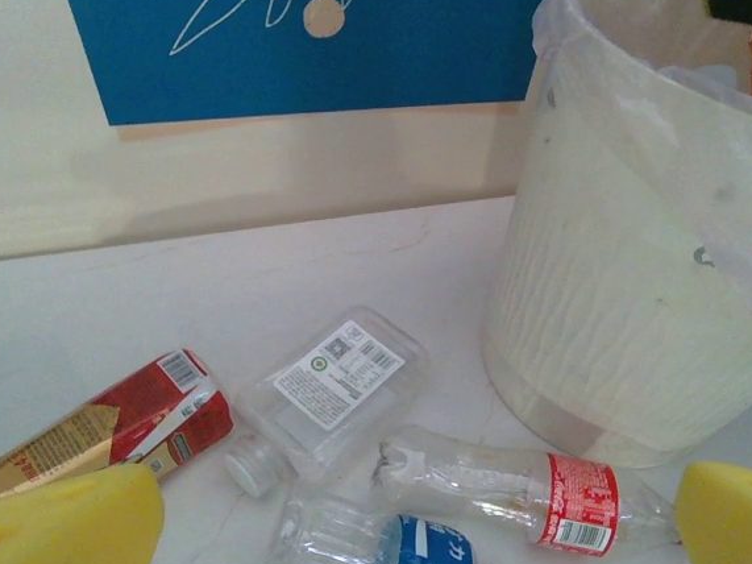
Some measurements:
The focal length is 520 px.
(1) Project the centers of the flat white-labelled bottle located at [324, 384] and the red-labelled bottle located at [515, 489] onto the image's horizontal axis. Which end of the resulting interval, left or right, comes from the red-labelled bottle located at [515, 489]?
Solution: Right.
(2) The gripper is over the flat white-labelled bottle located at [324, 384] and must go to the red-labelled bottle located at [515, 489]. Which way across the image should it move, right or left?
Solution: Right.
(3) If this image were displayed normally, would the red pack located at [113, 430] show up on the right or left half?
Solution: Left.
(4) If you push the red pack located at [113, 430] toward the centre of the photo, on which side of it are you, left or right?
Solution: Left.
